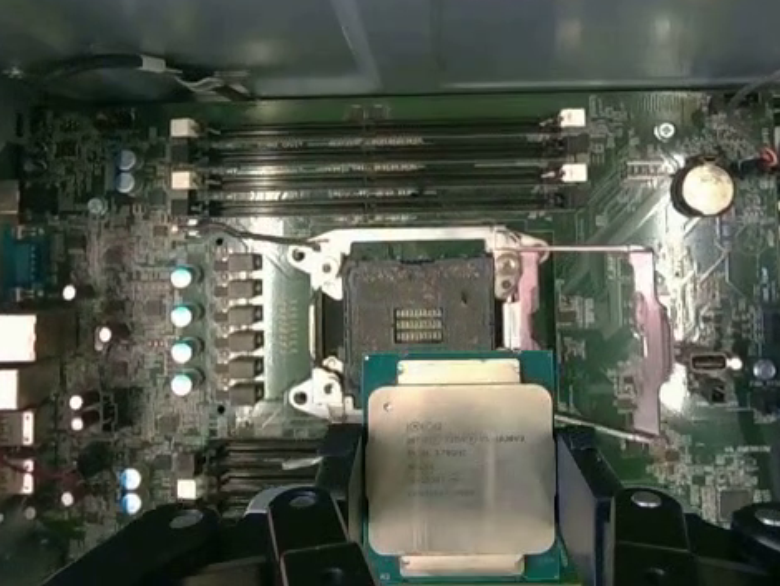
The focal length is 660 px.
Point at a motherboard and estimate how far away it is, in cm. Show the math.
Position in the image: (231, 249)
Endpoints: (34, 334), (778, 294)
Span in pixels = √((778 − 34)² + (334 − 294)²) = 745 px
Real span ≈ 28.3 cm
Distance from the camera = focal length × real span / span in pixels = 660 × 28.3 / 745 = 25.1 cm
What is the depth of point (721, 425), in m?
0.255
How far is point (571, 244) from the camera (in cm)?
26.0
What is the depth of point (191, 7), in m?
0.171
